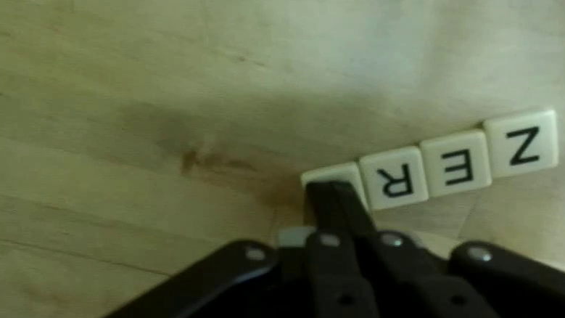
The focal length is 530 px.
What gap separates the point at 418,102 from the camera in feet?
0.534

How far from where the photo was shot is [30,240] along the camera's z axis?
0.190 metres

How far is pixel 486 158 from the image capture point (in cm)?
17.0

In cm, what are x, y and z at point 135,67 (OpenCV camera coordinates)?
(-4.5, -2.8, 16.0)

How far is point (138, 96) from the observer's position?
164mm

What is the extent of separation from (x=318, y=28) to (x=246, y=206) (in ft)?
0.209

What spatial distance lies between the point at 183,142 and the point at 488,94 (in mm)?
93

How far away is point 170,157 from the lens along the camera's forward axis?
0.173 m

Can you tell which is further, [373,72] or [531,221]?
[531,221]

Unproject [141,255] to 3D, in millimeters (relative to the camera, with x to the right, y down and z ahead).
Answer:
(-52, 35, 191)

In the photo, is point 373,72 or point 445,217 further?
point 445,217

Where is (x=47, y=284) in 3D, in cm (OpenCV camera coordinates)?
(-9.1, 4.9, 19.9)

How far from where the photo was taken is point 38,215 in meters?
0.184

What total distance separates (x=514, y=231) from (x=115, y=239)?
5.36 inches

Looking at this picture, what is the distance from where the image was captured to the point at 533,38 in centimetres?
15.4

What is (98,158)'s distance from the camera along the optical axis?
6.84 inches

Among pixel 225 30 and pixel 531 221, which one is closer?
pixel 225 30

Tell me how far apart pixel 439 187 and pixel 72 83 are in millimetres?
121

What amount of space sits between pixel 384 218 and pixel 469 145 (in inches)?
1.41

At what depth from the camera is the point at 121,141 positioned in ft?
0.560

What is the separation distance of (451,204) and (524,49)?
0.171 ft
